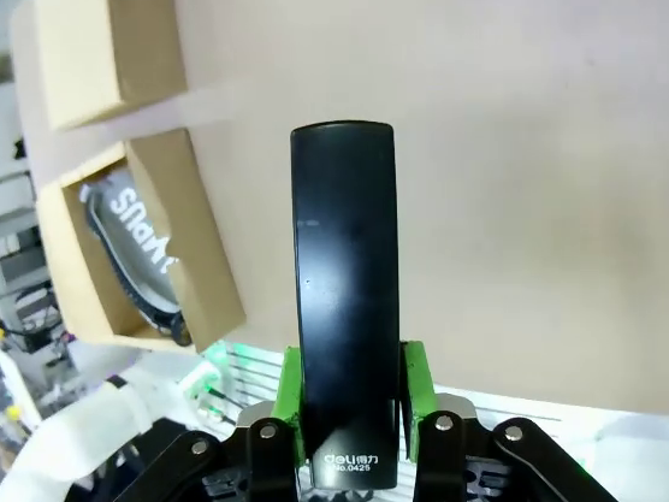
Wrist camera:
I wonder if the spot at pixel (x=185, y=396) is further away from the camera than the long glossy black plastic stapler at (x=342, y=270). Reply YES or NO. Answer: YES
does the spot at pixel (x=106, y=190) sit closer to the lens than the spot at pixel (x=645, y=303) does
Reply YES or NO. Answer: NO
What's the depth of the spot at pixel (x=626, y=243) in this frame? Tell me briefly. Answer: Somewhere near 28.5 centimeters.
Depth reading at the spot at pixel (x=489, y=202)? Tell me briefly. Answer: Estimated at 33.3 centimeters.
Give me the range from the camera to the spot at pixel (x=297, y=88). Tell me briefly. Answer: Around 38.0 centimeters.
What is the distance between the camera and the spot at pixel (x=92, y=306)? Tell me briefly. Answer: Somewhere near 55.3 centimeters.
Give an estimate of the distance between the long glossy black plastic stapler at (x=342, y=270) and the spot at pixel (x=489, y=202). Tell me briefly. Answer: About 25.2 centimeters, straight-line.
